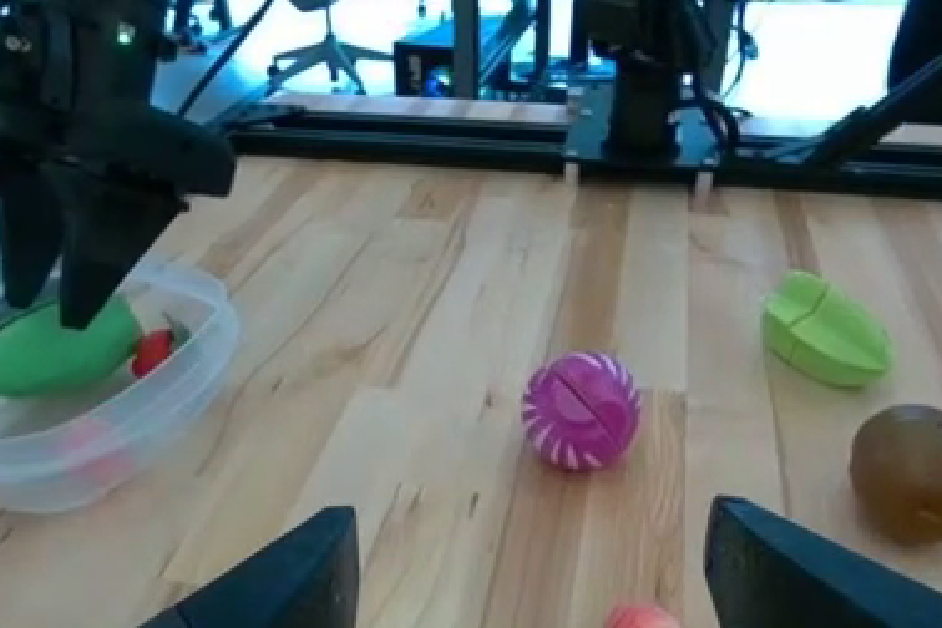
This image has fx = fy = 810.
The Euclidean distance from the gripper fingertips to the container seen at (43,472) is 0.290 m.
Measured along the approach axis, the fingertips are short of the striped ball by 0.247 m.
With respect to the fingers, the striped ball is located on the right.
